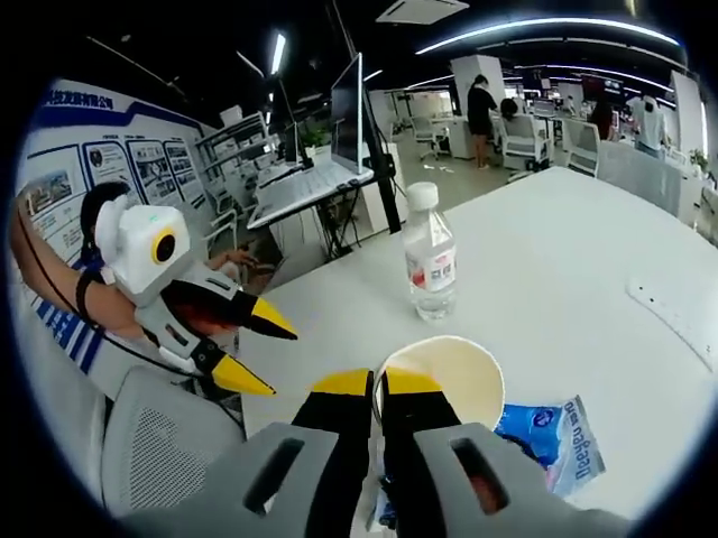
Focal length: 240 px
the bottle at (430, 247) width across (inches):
2.1
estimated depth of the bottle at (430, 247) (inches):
9.0
